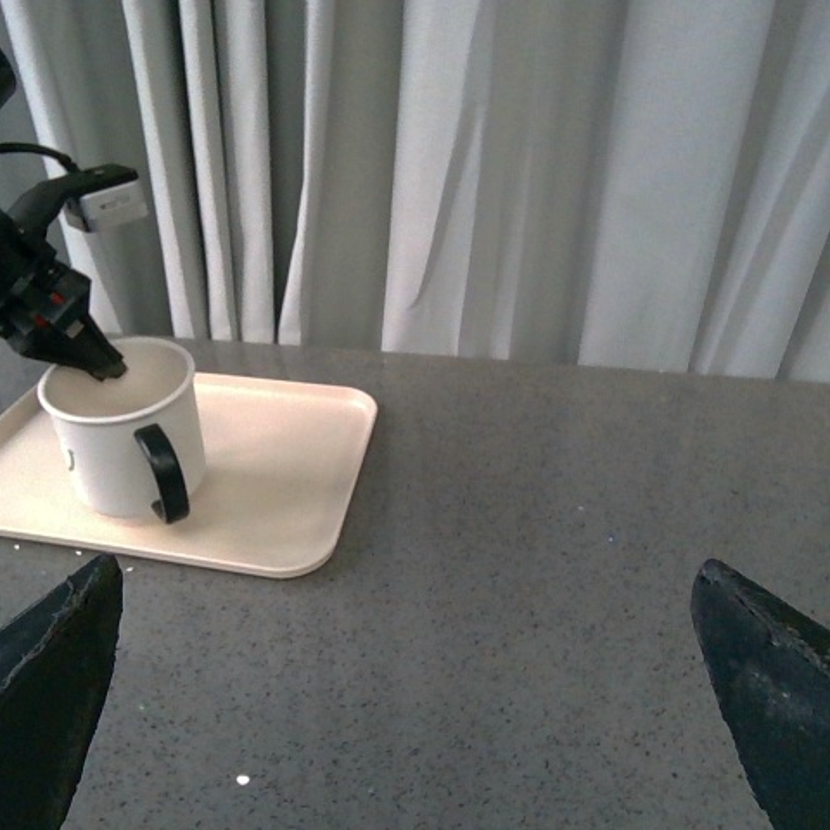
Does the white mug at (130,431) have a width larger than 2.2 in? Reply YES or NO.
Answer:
YES
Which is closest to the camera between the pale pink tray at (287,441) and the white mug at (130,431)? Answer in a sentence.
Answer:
Looking at the pale pink tray at (287,441) and the white mug at (130,431), the camera sits closer to the white mug.
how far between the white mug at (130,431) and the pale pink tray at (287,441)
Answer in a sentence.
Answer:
The white mug at (130,431) and the pale pink tray at (287,441) sit about 6.5 in from each other.
